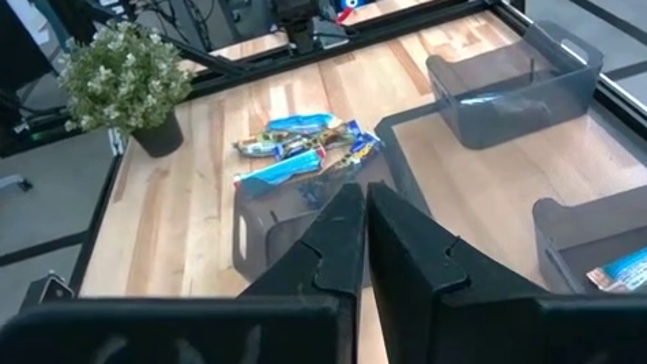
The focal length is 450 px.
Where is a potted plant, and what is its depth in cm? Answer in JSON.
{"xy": [124, 83], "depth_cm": 61.1}
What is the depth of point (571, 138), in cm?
55.8
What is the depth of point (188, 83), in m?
0.672
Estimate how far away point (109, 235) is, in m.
0.624
